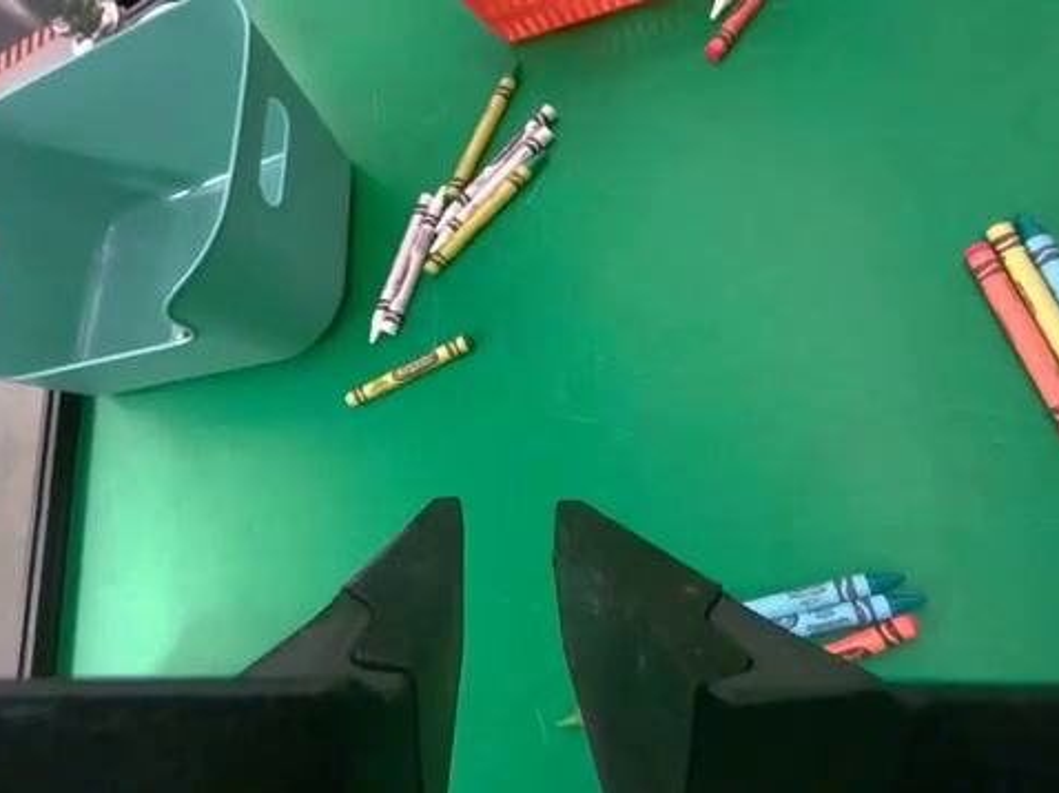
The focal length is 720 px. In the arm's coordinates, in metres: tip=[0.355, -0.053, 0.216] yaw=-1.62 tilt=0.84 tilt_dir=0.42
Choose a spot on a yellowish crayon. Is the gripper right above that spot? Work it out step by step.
Yellowish crayon: pixel (461, 344)
Going straight down, the gripper lands at: (715, 628)
Gap right in the image: about -0.106 m
Gap up in the image: about 0.148 m
Image right, in the arm's axes = (cos(yaw), sin(yaw)) = (cos(-1.62), sin(-1.62)) = (-0.049, -0.999)
Image up, in the arm's axes = (-sin(yaw), cos(yaw)) = (0.999, -0.049)
Move = gap right * image right + gap up * image up = -0.106 * (-0.049, -0.999) + 0.148 * (0.999, -0.049) = (0.153, 0.099) m
Goal = tip + move = (0.355, -0.053) + (0.153, 0.099) = (0.508, 0.046) m
Length of the move = sqrt(0.153^2 + 0.099^2) = 0.182 m
Lined up (within 0.02 m)? 0.182 >= 0.02, so no
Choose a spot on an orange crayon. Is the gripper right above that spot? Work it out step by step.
Orange crayon: pixel (1022, 331)
Going straight down, the gripper lands at: (715, 628)
Gap right in the image: about 0.125 m
Gap up in the image: about 0.099 m
Image right, in the arm's axes = (cos(yaw), sin(yaw)) = (cos(-1.62), sin(-1.62)) = (-0.049, -0.999)
Image up, in the arm's axes = (-sin(yaw), cos(yaw)) = (0.999, -0.049)
Move = gap right * image right + gap up * image up = 0.125 * (-0.049, -0.999) + 0.099 * (0.999, -0.049) = (0.093, -0.130) m
Goal = tip + move = (0.355, -0.053) + (0.093, -0.130) = (0.448, -0.183) m
Length of the move = sqrt(0.093^2 + (-0.130)^2) = 0.160 m
Lined up (within 0.02 m)? 0.160 >= 0.02, so no
